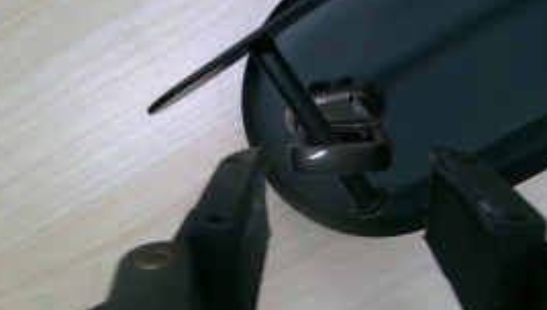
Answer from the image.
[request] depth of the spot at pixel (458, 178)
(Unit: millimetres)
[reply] 85 millimetres
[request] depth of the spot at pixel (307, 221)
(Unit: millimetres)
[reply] 282 millimetres
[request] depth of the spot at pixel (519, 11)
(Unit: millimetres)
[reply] 241 millimetres
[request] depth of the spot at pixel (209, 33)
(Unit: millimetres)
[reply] 265 millimetres
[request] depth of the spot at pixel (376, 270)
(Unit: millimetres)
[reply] 284 millimetres
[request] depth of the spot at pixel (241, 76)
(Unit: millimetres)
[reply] 268 millimetres
